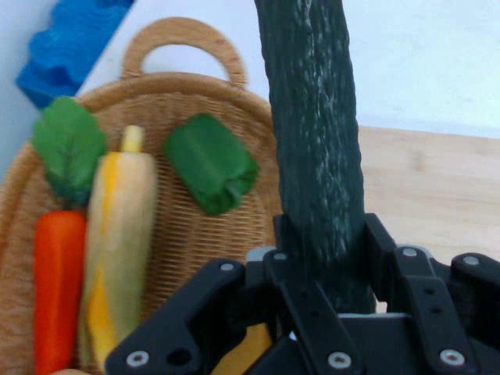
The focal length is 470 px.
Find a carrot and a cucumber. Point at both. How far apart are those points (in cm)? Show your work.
Carrot: pixel (56, 290), depth ≈ 39.1 cm
Cucumber: pixel (316, 141), depth ≈ 16.9 cm
Gap in the image plane ≈ 20.9 cm
Depth gap = 39.1 − 16.9 = 22.2 cm
Total distance = √(gap in the image plane² + depth gap²) = √(20.9² + 22.2²) = 30.5 cm
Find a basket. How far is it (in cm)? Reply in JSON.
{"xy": [250, 124], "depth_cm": 43.6}
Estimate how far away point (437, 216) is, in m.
0.46
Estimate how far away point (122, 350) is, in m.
0.10
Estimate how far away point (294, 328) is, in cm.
10.9
